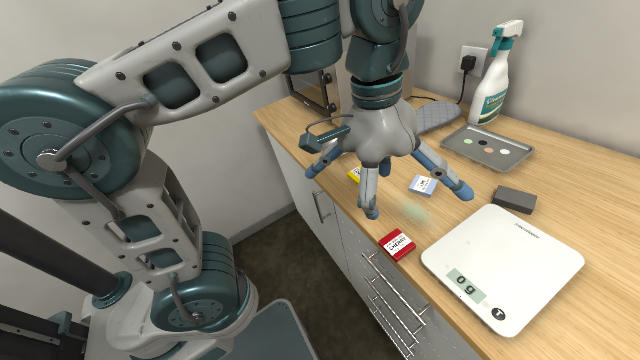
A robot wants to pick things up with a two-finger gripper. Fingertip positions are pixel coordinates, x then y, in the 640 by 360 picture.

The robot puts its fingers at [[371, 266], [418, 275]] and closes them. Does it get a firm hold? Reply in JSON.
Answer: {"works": false, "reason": "misses"}

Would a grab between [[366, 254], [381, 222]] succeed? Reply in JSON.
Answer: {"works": false, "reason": "misses"}

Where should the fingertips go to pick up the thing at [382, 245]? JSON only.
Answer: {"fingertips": [[381, 254], [412, 234]]}

